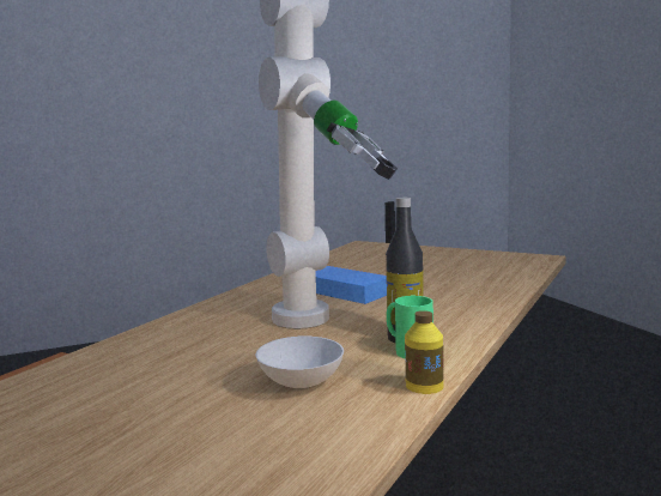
does the bowl at pixel <299, 358> sit further than 50 cm away from the lens
Return JSON.
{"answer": true}

does the bottle at pixel <402, 260> sit further than 48 cm away from the lens
Return JSON.
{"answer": true}

does the box at pixel <350, 284> sit further than 300 cm away from the lens
Return JSON.
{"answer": false}

does the spot at pixel <424, 369> sit further than 200 cm away from the lens
Return JSON.
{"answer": false}

does the spot at pixel <297, 262> sit further than 70 cm away from the lens
Return JSON.
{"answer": true}

does the spot at pixel <307, 185> sit further than 70 cm away from the lens
Return JSON.
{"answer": true}

Identify whichever of the spot at pixel <315, 265> and the spot at pixel <68, 386> lies farther from the camera. Return JSON.
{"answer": "spot at pixel <315, 265>"}

